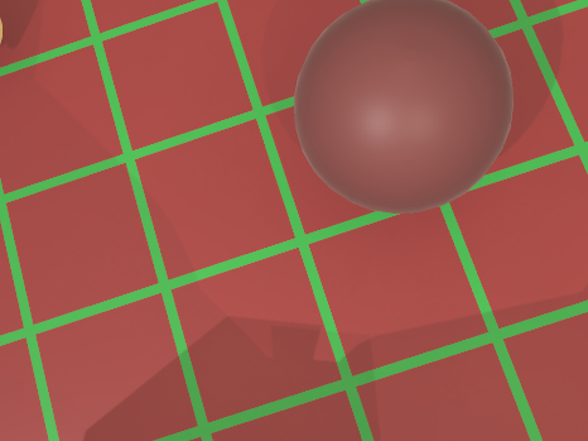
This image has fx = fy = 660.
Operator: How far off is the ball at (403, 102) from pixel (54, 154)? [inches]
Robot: 4 in
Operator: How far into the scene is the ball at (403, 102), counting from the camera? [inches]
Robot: The camera is 4 in from the ball at (403, 102).
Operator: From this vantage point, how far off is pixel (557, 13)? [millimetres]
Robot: The depth is 160 mm.
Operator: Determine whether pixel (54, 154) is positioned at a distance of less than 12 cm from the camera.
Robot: No.
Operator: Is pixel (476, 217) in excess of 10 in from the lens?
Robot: No.
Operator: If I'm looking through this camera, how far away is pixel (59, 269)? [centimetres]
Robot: I'd estimate 15 cm.
